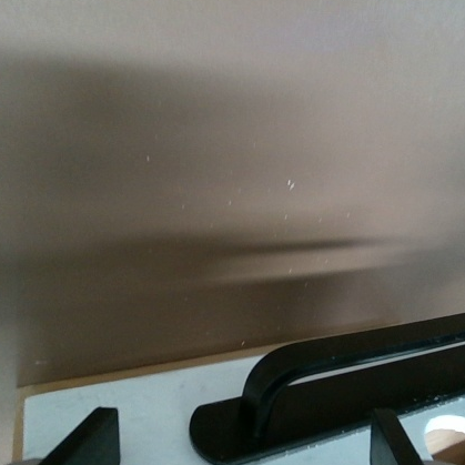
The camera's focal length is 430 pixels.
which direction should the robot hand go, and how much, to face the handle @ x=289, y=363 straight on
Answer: Needs 1.8 centimeters to the right and 0.7 centimeters up to point at the handle @ x=289, y=363.
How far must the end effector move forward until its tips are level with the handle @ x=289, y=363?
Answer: Around 4.1 centimeters to go.
